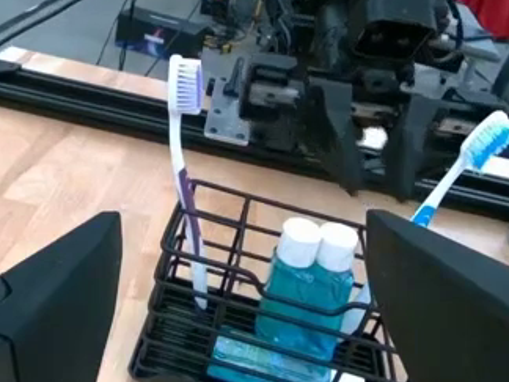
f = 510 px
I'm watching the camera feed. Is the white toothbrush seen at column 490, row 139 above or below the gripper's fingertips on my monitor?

The white toothbrush seen at column 490, row 139 appears above the gripper's fingertips in the photo.

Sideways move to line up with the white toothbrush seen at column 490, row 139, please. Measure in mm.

About 145 mm right.

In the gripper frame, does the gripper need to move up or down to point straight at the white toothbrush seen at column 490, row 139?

It's down.

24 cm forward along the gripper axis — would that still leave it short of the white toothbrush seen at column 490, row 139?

No.

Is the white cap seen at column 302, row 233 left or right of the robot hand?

Confirmed: right.

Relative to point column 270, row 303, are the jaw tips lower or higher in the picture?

In the picture, the jaw tips appear higher than point column 270, row 303.

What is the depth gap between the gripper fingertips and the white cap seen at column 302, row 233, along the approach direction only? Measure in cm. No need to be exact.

That'd be 16 cm.

